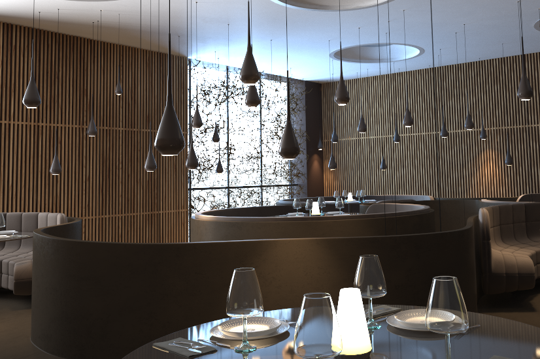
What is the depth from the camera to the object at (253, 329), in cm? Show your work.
Edges: (210, 331), (289, 325)
Physical size parallel to the image plane ≈ 33.1 cm
Size in pixels = √((289 - 210)² + (331 - 325)²) = 79 px
Focal length ≈ 580 px
Depth = focal length × physical size / size in pixels = 580 × 33.1 / 79 = 243.0 cm
